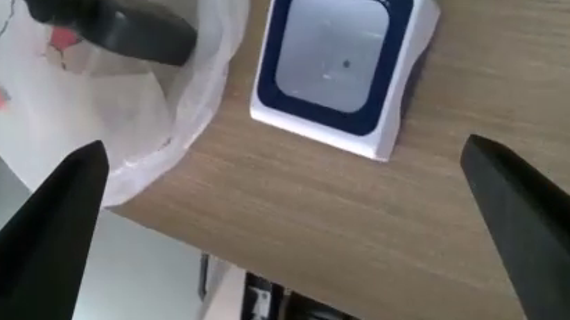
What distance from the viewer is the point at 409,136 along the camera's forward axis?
322 millimetres

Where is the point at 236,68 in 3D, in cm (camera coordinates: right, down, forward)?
(-4.0, -7.5, 37.4)

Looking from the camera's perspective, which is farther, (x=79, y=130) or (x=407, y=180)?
(x=79, y=130)

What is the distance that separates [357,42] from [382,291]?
17.6 centimetres

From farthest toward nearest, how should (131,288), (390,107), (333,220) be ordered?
1. (131,288)
2. (333,220)
3. (390,107)

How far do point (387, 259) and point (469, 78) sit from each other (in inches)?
5.28

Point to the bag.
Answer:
(151, 137)

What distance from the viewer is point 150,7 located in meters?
0.349

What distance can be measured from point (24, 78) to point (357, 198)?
0.295 m

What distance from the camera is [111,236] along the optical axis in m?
1.504

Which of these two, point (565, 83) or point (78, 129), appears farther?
point (78, 129)

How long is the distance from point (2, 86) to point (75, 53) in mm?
95

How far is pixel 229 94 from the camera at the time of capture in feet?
1.234

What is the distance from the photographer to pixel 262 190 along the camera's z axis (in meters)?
0.365

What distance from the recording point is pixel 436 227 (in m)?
0.315

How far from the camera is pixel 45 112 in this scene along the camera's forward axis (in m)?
0.389

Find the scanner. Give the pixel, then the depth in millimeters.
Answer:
[339,54], 279 millimeters

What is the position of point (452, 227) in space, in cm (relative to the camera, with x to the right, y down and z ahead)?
(11.1, 4.6, 31.2)

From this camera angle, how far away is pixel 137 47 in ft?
1.097
